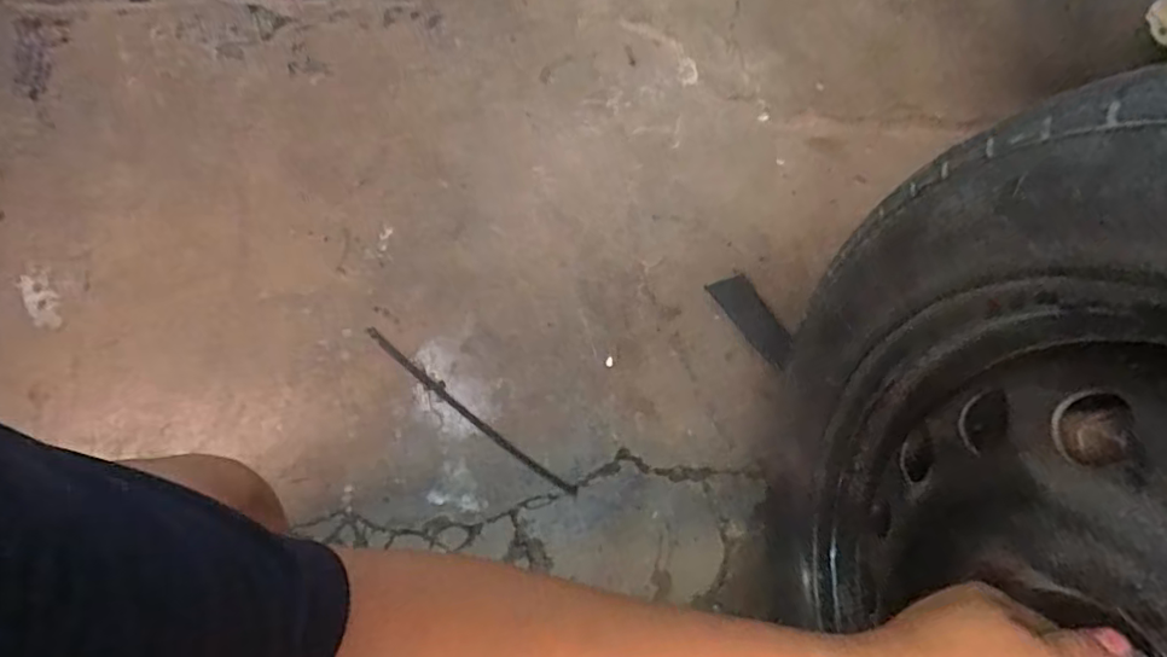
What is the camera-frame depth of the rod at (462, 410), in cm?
74.0
